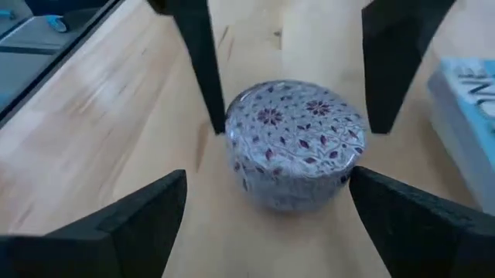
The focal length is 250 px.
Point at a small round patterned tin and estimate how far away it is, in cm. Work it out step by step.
Position in the image: (295, 139)
Edge pixels: (228, 145), (364, 145)
Apparent span = 364 - 228 = 136 px
Actual span ~ 5.3 cm
Distance from the camera = focal length * actual span / apparent span = 250 * 5.3 / 136 = 9.7 cm
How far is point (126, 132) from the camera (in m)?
0.159
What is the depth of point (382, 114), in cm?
12.1
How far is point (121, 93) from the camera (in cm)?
18.3
